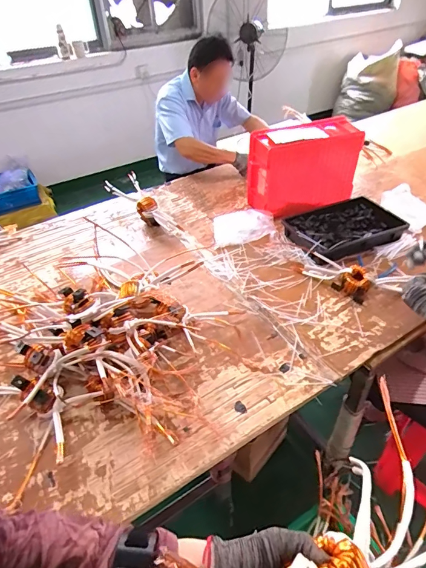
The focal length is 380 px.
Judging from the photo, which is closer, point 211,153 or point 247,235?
point 247,235

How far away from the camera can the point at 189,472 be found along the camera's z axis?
767 millimetres

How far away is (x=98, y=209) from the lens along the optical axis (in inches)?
61.82

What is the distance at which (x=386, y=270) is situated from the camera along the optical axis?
1.204 metres

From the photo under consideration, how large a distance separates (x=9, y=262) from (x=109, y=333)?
2.191 ft

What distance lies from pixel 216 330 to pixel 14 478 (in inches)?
22.04

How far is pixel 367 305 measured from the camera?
1103mm

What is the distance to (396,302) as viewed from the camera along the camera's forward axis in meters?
1.106

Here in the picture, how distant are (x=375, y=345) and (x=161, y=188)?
1.111 meters

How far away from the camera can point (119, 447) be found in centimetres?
81.8

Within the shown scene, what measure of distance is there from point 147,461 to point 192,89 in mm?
1491

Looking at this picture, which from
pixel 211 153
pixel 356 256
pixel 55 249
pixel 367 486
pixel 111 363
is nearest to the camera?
pixel 367 486

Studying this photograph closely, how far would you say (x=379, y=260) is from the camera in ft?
4.064

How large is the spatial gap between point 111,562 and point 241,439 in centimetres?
48.3

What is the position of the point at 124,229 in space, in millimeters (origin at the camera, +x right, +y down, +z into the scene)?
(-337, -210, 1473)

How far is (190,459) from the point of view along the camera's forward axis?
2.572 ft

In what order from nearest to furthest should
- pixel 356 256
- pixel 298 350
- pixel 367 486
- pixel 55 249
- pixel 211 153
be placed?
pixel 367 486, pixel 298 350, pixel 356 256, pixel 55 249, pixel 211 153

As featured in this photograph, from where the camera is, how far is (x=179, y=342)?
40.54 inches

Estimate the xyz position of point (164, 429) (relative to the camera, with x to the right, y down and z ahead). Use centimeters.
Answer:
(-10.4, 31.4, 83.3)

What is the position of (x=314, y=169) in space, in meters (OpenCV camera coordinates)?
(0.365, -0.410, 1.383)

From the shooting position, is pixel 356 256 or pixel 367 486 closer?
pixel 367 486

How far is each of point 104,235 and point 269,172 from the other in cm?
64.4

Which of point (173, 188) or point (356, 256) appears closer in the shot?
point (356, 256)
